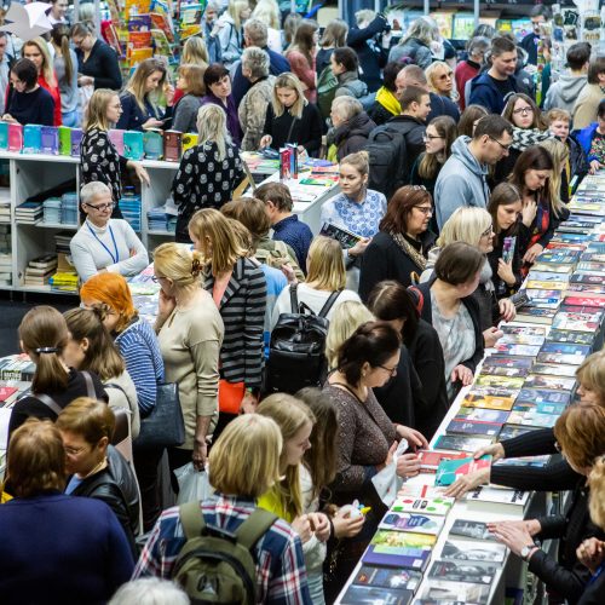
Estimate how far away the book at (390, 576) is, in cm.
439.1
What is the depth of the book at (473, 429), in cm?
568.0
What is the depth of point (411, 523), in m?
4.820
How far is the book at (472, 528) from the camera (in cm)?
475.0
